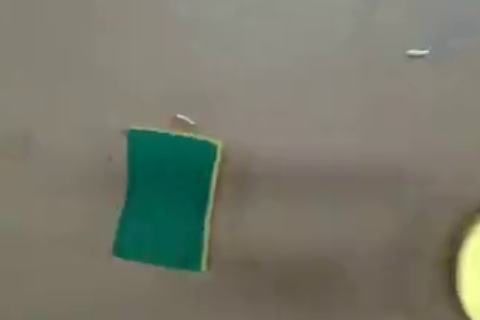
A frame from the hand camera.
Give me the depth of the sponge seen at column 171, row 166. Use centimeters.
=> About 44.4cm
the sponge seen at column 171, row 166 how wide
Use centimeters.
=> About 6.8cm
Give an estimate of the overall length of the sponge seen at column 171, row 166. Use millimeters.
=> About 107mm
